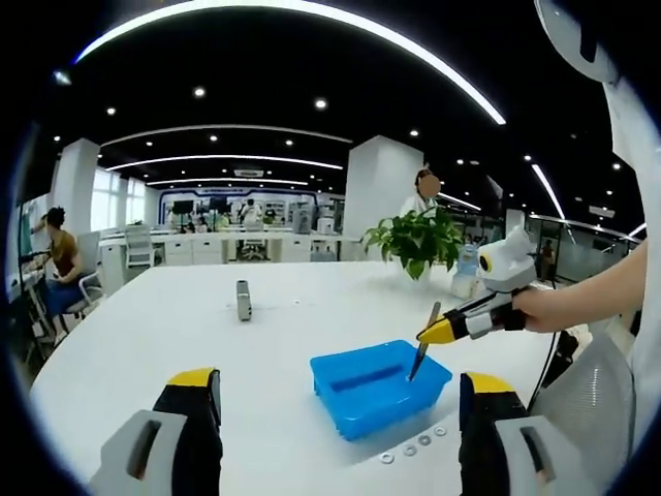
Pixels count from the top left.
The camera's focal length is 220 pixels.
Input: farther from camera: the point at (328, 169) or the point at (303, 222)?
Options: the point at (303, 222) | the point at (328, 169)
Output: the point at (328, 169)
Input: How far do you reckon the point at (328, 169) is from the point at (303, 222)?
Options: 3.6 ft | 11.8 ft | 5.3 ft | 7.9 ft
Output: 7.9 ft
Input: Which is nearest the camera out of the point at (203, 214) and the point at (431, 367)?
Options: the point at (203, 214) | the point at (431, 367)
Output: the point at (431, 367)
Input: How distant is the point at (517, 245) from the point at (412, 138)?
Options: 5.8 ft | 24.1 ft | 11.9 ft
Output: 11.9 ft
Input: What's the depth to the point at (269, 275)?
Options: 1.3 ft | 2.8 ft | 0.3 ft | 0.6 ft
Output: 2.8 ft
